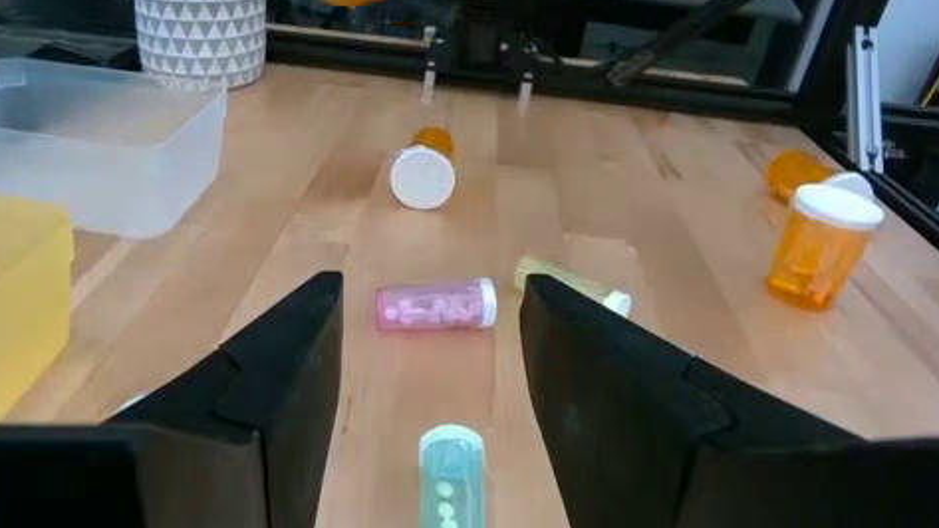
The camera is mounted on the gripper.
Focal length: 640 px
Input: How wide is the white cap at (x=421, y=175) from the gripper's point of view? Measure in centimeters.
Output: A gripper closing on the white cap at (x=421, y=175) needs an opening of about 4.6 centimeters.
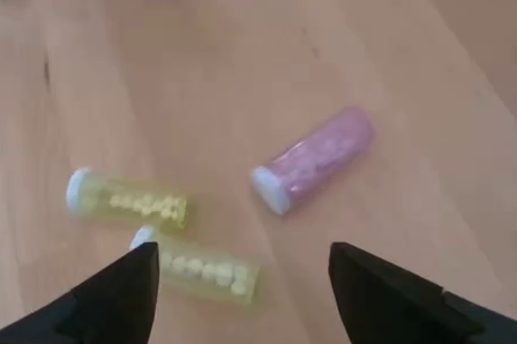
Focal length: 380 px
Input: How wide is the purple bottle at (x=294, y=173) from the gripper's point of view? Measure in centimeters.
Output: A gripper closing on the purple bottle at (x=294, y=173) needs an opening of about 2.4 centimeters.
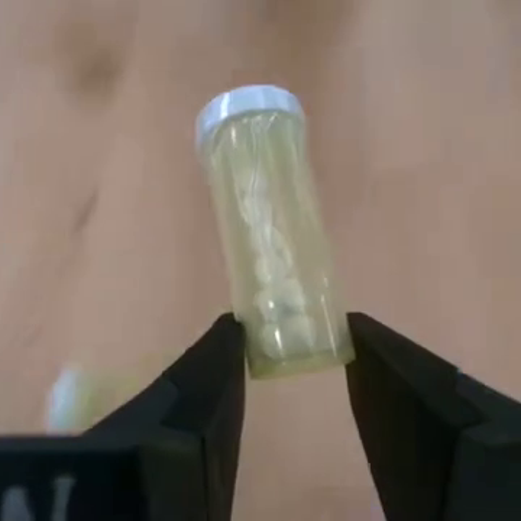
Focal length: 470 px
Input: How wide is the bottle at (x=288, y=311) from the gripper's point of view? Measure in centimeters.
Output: A gripper closing on the bottle at (x=288, y=311) needs an opening of about 2.2 centimeters.
